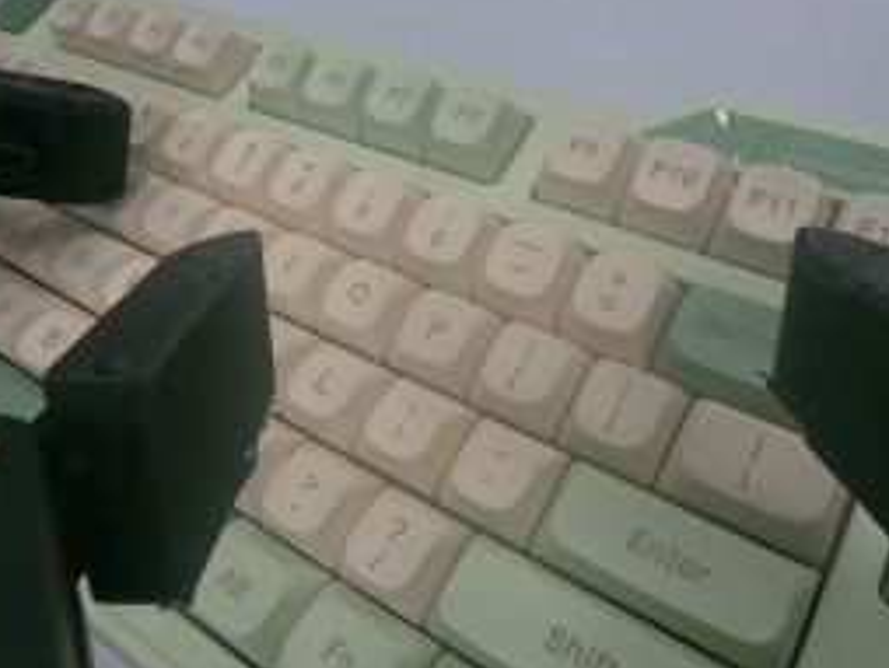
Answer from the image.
Tell me which of the Enter key and the keyboard is more distant from the lens. Answer: keyboard
Judging by the image, how wide do you think the Enter key is (mm)? Answer: 17
how big is the Enter key lengthwise
Report lengths in mm. Answer: 39
